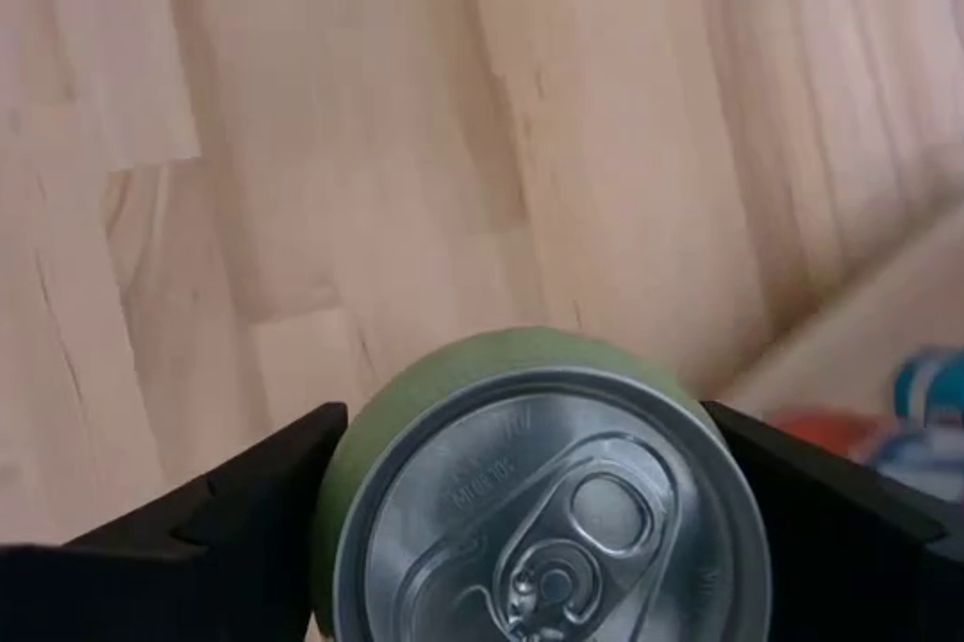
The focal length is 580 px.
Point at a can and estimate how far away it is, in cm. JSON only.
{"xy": [538, 514], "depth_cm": 7.5}
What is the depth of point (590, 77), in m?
0.281
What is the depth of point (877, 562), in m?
0.063
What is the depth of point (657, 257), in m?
0.282
